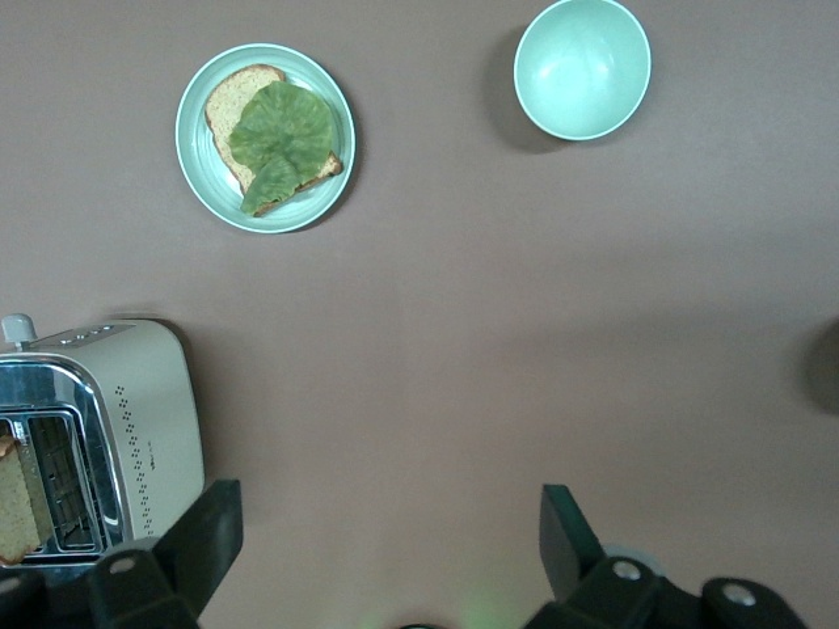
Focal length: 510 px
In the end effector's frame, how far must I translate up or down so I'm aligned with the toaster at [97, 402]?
down by 4.0 centimeters
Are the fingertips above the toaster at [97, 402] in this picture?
no
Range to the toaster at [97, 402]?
46.3 centimeters
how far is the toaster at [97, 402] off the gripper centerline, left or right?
left by 29.0 centimeters
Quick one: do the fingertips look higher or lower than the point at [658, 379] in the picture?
lower
